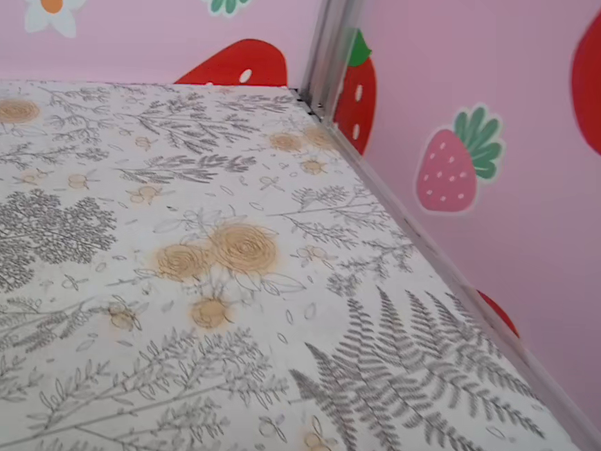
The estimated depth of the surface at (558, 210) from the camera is 31.6 cm.
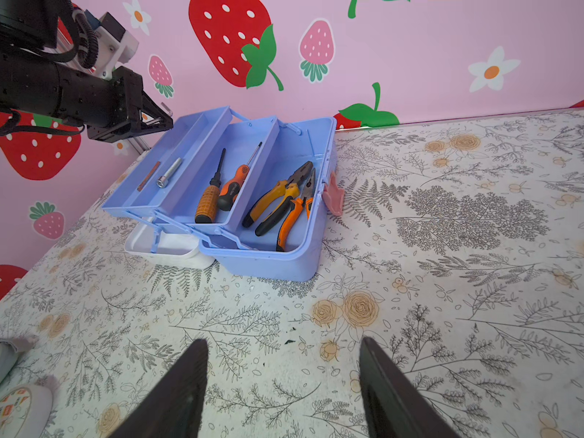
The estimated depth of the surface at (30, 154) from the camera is 57.7 cm.
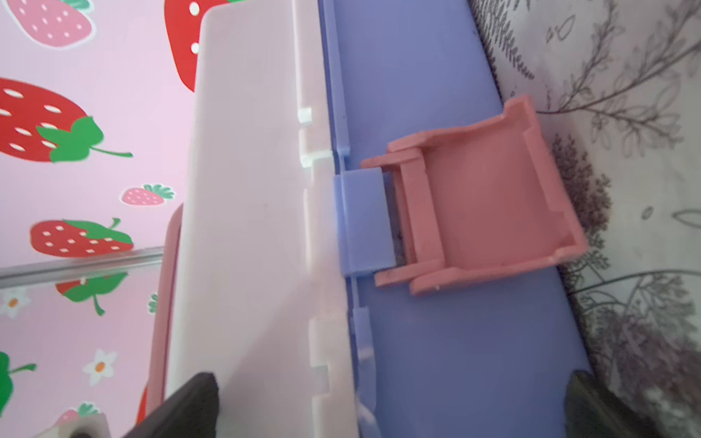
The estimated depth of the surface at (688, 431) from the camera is 7.3 cm.
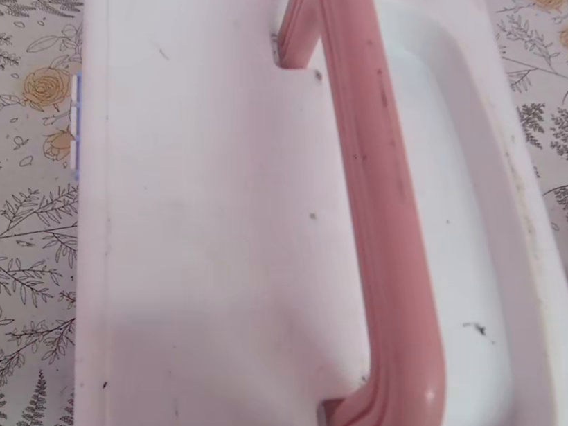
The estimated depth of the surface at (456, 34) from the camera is 16.2 cm.
